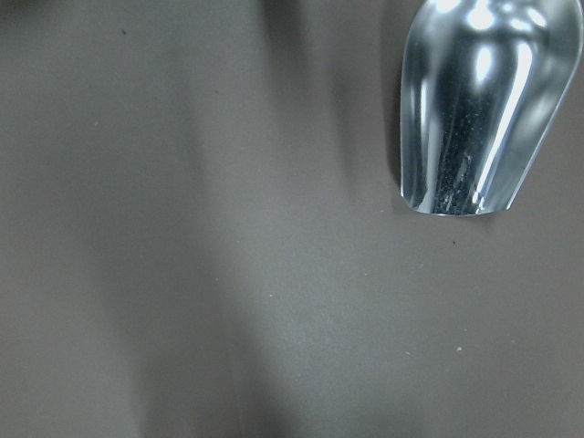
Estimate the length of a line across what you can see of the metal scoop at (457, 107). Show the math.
True span ~ 8.8 cm
Edge pixels: (401, 107), (557, 107)
Apparent span = 557 - 401 = 156 px
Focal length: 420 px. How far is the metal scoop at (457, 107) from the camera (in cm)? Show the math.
Distance from the camera = focal length * true span / apparent span = 420 * 8.8 / 156 = 23.7 cm
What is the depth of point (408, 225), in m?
0.287
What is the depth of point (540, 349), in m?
0.308
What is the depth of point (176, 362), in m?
0.298
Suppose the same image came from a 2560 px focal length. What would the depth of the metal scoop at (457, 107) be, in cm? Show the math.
Distance from the camera = focal length * true span / apparent span = 2560 * 8.8 / 156 = 144.4 cm
